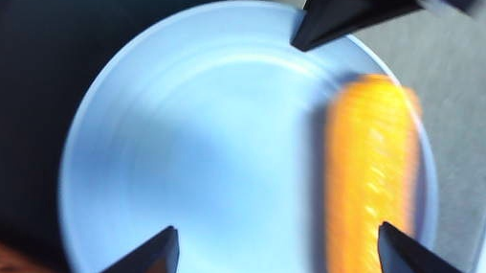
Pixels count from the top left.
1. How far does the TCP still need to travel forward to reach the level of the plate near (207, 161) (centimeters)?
11.3 centimeters
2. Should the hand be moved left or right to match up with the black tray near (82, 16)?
left
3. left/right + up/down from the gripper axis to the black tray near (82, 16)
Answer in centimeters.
left by 13.5 centimeters, up by 4.0 centimeters
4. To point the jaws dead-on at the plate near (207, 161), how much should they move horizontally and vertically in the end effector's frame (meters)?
left by 0.041 meters, down by 0.028 meters
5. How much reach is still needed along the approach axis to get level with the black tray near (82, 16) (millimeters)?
201 millimeters
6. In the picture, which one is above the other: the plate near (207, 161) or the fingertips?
the plate near (207, 161)
